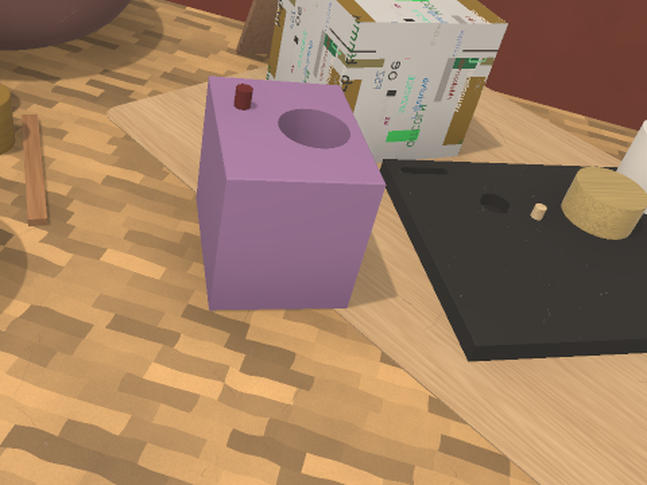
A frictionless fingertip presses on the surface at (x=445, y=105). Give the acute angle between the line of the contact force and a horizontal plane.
approximately 0°
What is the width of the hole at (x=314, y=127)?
approximately 0.03 meters
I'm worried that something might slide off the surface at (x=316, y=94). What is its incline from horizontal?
approximately 0°
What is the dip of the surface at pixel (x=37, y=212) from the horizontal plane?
approximately 1°
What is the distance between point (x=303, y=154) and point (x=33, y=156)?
approximately 0.15 meters
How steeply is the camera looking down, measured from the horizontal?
approximately 39°
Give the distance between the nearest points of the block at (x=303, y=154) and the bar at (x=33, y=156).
approximately 0.07 meters
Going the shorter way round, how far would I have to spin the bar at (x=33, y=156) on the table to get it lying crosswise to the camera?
approximately 70°
